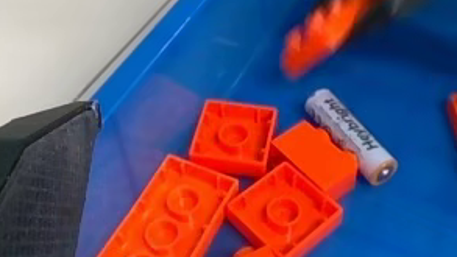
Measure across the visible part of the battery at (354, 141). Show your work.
Actual size: about 4.8 cm
Edge pixels: (312, 96), (389, 179)
Size in pixels = sqrt((389 - 312)^2 + (179 - 96)^2) = 113 px
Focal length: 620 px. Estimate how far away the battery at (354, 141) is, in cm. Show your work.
Depth = focal length * actual size / size in pixels = 620 * 4.8 / 113 = 26.3 cm
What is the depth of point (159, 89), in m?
0.223
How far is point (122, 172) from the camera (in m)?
0.212
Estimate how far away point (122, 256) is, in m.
0.210
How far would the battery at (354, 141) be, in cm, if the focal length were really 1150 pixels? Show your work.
Depth = focal length * actual size / size in pixels = 1150 * 4.8 / 113 = 48.8 cm
